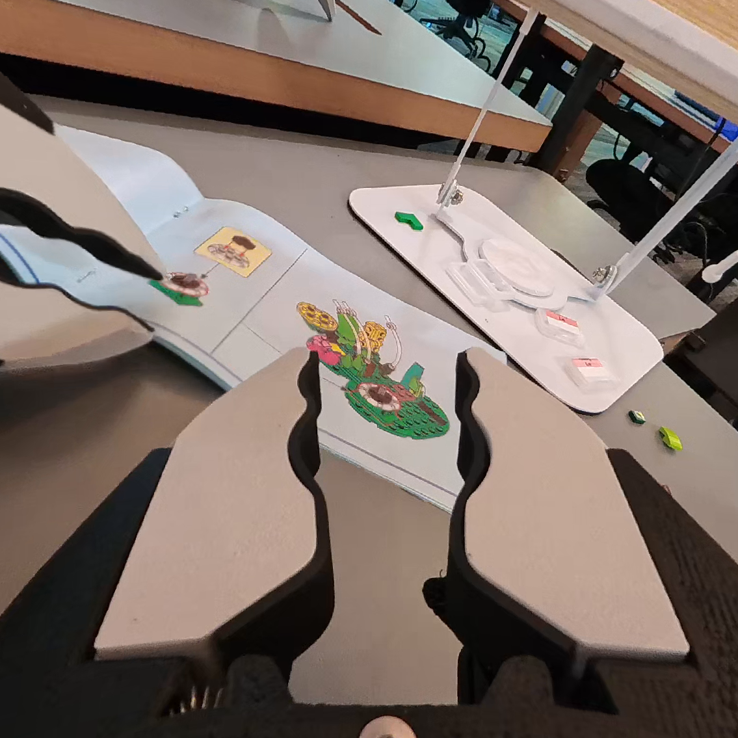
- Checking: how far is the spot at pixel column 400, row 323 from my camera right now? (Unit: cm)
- 29.1 centimetres
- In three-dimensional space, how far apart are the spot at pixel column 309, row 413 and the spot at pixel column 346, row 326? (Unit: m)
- 0.171 metres
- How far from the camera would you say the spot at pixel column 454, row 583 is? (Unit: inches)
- 2.9 inches
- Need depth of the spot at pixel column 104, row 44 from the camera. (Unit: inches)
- 12.5 inches
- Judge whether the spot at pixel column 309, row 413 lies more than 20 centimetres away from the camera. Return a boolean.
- false
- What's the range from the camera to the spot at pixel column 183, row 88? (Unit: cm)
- 36.9 centimetres
